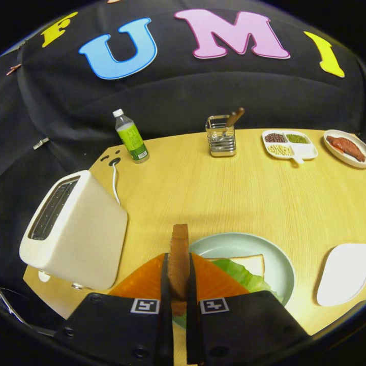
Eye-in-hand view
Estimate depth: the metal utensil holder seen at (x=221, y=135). roughly 0.424 m
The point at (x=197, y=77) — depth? roughly 0.484 m
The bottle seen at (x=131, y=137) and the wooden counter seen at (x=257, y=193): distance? roughly 0.410 m
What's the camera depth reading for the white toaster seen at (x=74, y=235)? roughly 0.184 m
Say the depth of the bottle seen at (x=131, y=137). roughly 0.495 m
